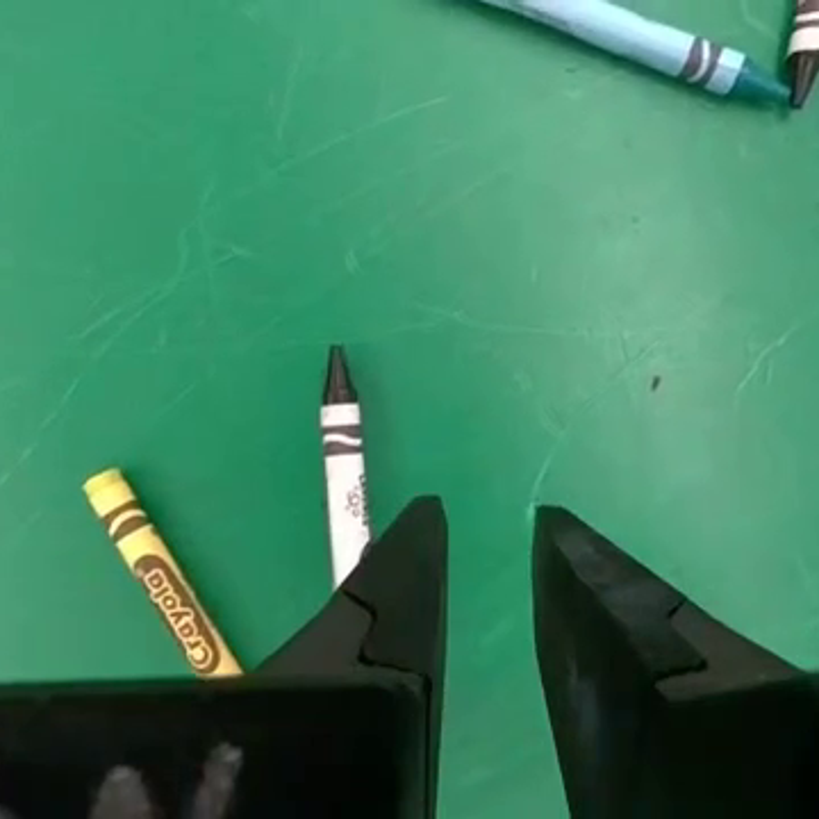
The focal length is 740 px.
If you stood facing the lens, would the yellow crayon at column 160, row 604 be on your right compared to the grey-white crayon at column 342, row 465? yes
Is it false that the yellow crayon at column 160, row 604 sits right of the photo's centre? yes
